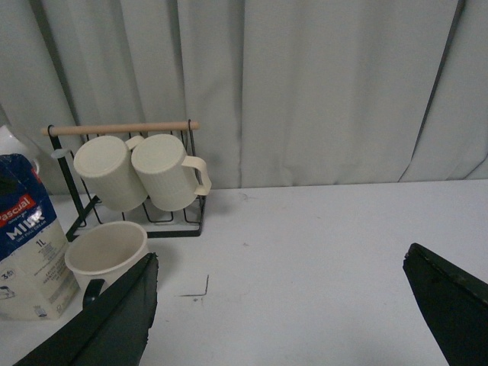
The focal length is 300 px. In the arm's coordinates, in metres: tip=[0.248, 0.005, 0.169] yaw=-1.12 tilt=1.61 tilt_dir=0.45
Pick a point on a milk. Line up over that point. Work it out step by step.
Milk: pixel (27, 240)
Where the gripper would land: below the picture
Gap right in the picture ≈ -0.253 m
Gap up in the picture ≈ 0.186 m
Picture right, in the arm's axes = (cos(yaw), sin(yaw)) = (cos(-1.12), sin(-1.12)) = (0.436, -0.900)
Picture up, in the arm's axes = (-sin(yaw), cos(yaw)) = (0.900, 0.436)
Move = gap right × picture right + gap up × picture up = -0.253 × (0.436, -0.900) + 0.186 × (0.900, 0.436) = (0.057, 0.309) m
New position = tip + move = (0.248, 0.005) + (0.057, 0.309) = (0.305, 0.314) m
Distance to move = √(0.057² + 0.309²) = 0.314 m
Already lined up (within 0.02 m)? 0.314 ≥ 0.02, so no
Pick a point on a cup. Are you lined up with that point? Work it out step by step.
Cup: pixel (107, 252)
Where the gripper would land: below the picture
Gap right in the picture ≈ -0.204 m
Gap up in the picture ≈ 0.246 m
Picture right, in the arm's axes = (cos(yaw), sin(yaw)) = (cos(-1.12), sin(-1.12)) = (0.436, -0.900)
Picture up, in the arm's axes = (-sin(yaw), cos(yaw)) = (0.900, 0.436)
Move = gap right × picture right + gap up × picture up = -0.204 × (0.436, -0.900) + 0.246 × (0.900, 0.436) = (0.132, 0.291) m
New position = tip + move = (0.248, 0.005) + (0.132, 0.291) = (0.380, 0.296) m
Distance to move = √(0.132² + 0.291²) = 0.320 m
Lined up (within 0.02 m)? 0.320 ≥ 0.02, so no
